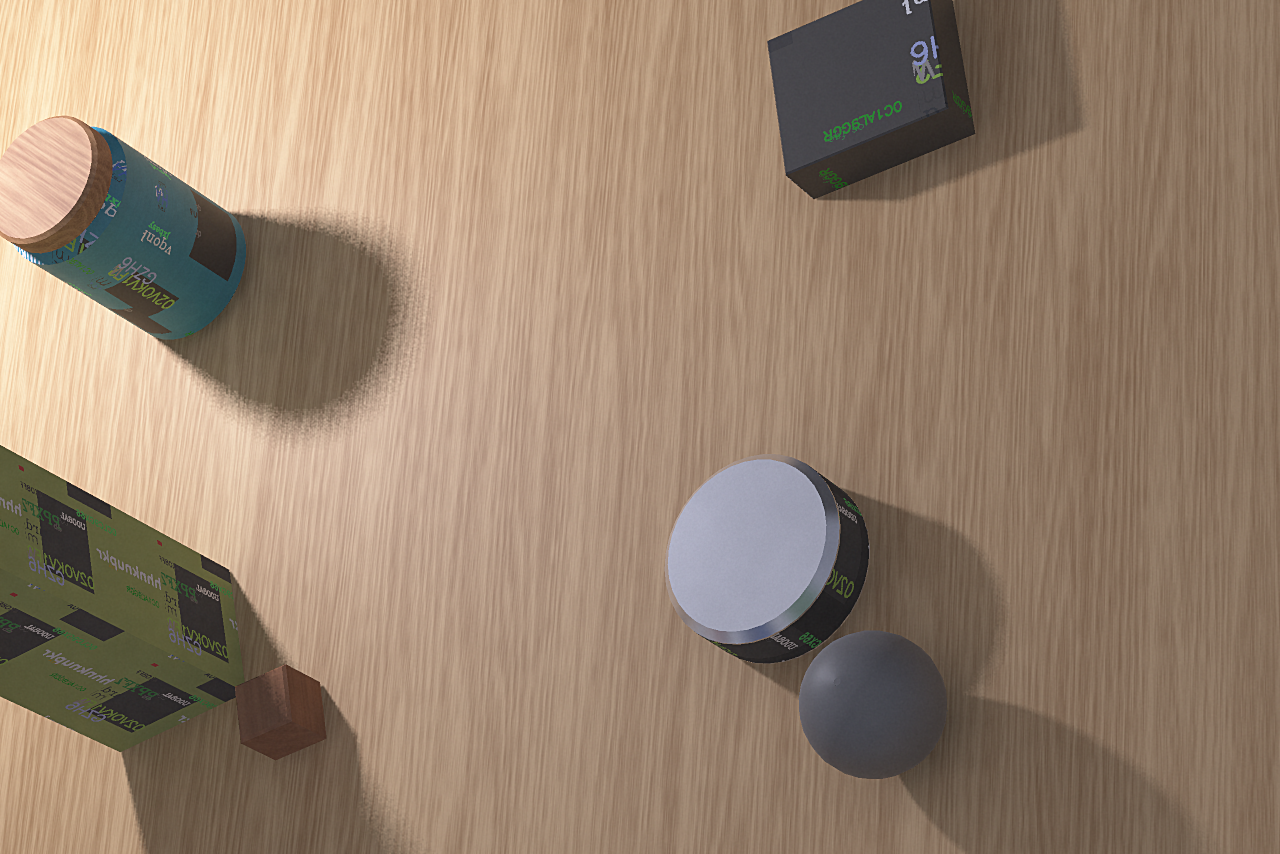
Guess how far the ball at x=873, y=704 is from the lens. (in centimeters) ~144cm
Guess how far the jar at x=119, y=227 is from the lens. (in centimeters) ~171cm
Guess how far the can at x=767, y=559 is from the lens. (in centimeters) ~151cm
Guess how far the spot at pixel x=150, y=245 is from the lens. (in centimeters) ~173cm
